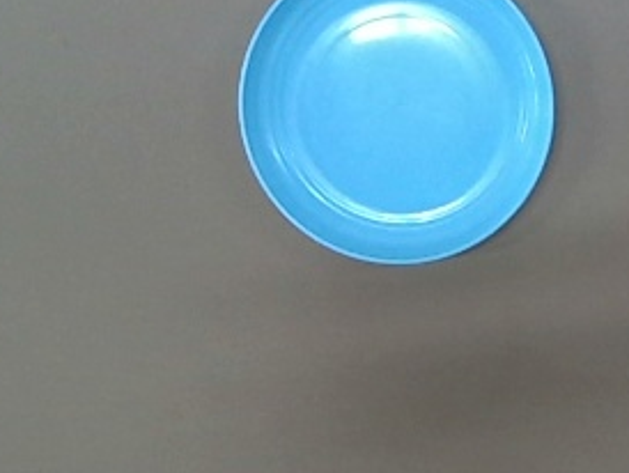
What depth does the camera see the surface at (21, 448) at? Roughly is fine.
Maybe 690 millimetres.

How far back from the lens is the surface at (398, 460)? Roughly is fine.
Depth: 627 millimetres.

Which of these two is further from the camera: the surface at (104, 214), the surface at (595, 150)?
Farther: the surface at (104, 214)

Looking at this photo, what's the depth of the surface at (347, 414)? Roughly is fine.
Depth: 628 millimetres.

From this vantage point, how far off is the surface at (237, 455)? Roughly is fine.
653 millimetres.

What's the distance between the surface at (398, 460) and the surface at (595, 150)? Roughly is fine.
Straight line: 253 millimetres.

